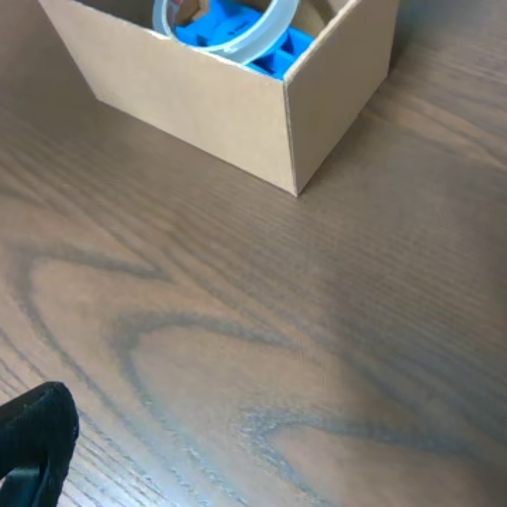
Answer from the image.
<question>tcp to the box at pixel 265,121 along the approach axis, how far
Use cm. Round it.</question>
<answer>20</answer>
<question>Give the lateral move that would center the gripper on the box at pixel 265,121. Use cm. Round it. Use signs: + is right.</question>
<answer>-2</answer>
